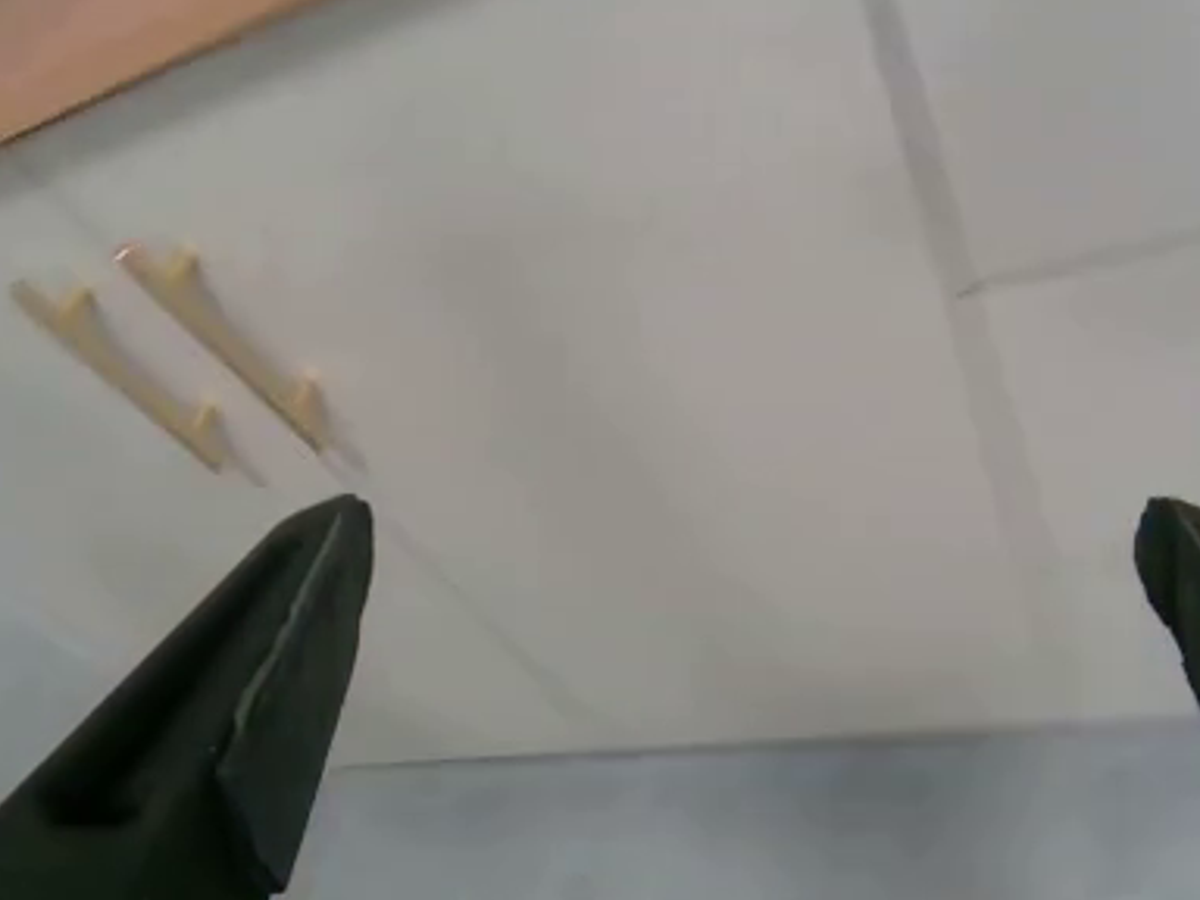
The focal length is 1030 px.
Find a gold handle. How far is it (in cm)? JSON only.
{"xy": [70, 317], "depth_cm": 55.9}
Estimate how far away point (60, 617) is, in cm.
90.3
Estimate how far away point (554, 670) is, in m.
0.828
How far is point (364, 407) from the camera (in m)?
0.594
